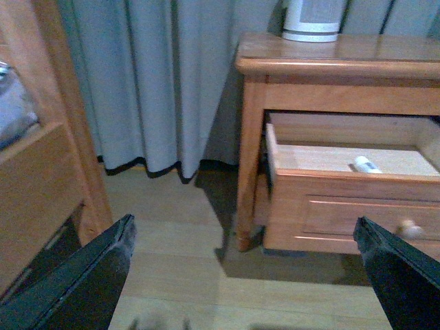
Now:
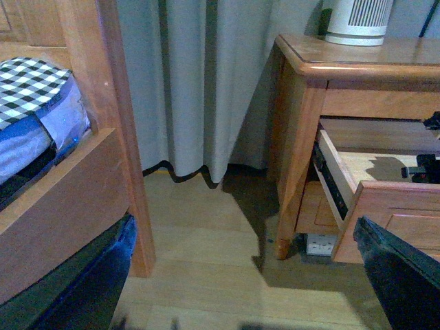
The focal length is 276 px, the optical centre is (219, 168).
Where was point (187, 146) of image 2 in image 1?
[158, 143]
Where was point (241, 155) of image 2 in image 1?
[214, 151]
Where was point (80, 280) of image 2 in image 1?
on the gripper
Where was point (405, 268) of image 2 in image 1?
on the gripper
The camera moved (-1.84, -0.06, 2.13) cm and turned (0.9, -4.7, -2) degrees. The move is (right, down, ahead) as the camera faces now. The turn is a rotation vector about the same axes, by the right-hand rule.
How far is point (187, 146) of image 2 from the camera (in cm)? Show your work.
Same point in image 1: (158, 143)
Lens distortion: small
Without the rotation = (158, 143) rotated by (-0.9, 4.7, 2) degrees = (182, 146)
Shift in x = 182 - 187 = -5 px, too small to triangulate
Depth ≈ 90.6 cm
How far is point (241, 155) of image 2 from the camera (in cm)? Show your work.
Same point in image 1: (214, 151)
Lens distortion: small
Without the rotation = (214, 151) rotated by (-0.9, 4.7, 2) degrees = (237, 156)
Shift in x = 237 - 241 = -4 px, too small to triangulate
Depth ≈ 99.0 cm
